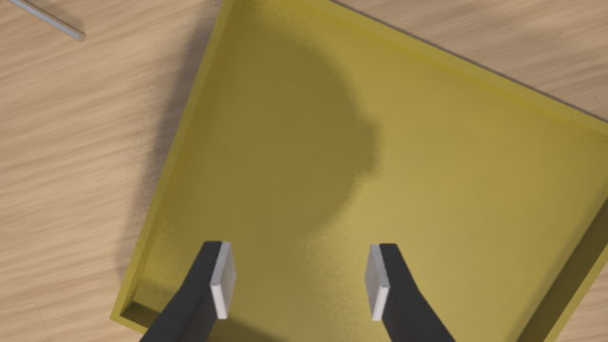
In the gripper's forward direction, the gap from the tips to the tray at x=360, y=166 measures 6.4 cm.
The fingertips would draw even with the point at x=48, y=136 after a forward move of 8.4 cm.
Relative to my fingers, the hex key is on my left.
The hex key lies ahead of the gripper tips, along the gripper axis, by 10.4 cm.
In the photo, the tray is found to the right of the gripper.
